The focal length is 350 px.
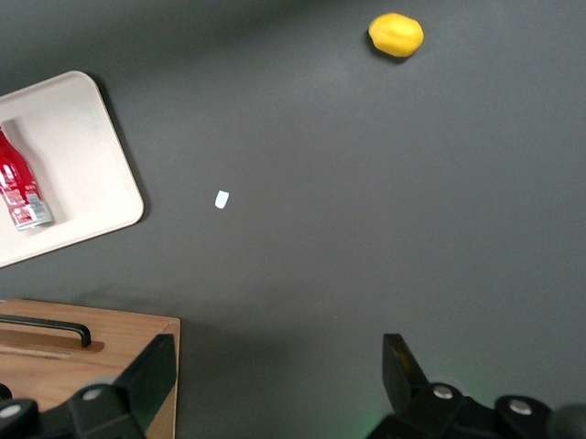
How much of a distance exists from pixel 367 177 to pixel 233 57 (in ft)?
0.975

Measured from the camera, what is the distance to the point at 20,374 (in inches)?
18.05

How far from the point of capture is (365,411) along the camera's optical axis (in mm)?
670

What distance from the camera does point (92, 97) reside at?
589 millimetres

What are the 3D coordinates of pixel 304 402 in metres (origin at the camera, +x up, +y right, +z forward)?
(-0.350, 0.014, 0.671)

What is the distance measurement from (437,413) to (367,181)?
1.753ft

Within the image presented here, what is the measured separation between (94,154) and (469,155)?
2.093 feet

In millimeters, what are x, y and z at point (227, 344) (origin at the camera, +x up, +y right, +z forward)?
(-232, -130, 655)

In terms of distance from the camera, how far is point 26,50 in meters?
0.581

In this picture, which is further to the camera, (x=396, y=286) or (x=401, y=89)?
(x=396, y=286)

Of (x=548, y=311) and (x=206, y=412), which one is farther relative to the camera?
(x=206, y=412)

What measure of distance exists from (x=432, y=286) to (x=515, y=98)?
34.4cm

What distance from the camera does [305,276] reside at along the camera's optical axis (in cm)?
63.0

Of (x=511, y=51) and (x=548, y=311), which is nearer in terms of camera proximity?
(x=511, y=51)

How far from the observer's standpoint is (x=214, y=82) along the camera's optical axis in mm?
581

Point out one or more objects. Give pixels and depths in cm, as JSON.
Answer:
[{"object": "coke bottle", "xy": [17, 190], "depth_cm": 58.5}, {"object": "tray", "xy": [87, 169], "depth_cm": 60.9}]

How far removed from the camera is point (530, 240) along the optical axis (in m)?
0.609

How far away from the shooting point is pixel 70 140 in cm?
60.1
